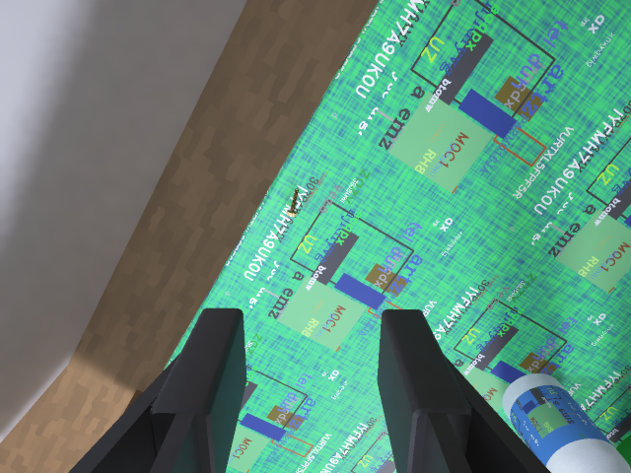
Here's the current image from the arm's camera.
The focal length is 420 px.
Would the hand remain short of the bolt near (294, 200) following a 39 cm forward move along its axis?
No
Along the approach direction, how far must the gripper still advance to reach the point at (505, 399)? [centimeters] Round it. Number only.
22
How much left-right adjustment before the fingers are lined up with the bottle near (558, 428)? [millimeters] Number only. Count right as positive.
+175
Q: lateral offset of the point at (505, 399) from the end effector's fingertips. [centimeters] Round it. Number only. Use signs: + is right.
+16
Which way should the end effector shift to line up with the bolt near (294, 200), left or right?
left
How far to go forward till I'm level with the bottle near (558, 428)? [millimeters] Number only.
166
